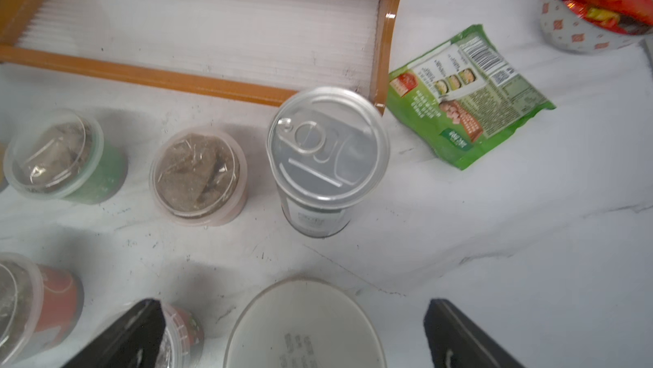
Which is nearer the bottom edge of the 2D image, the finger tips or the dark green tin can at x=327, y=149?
the finger tips
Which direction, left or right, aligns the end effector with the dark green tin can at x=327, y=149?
right
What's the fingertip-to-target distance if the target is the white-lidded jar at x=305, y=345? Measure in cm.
5.5 centimetres
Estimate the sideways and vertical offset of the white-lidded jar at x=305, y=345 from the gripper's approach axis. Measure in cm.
right 0.4 centimetres, down 5.1 centimetres
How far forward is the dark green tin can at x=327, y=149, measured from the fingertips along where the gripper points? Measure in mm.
85 millimetres
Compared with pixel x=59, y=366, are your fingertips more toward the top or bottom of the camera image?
top
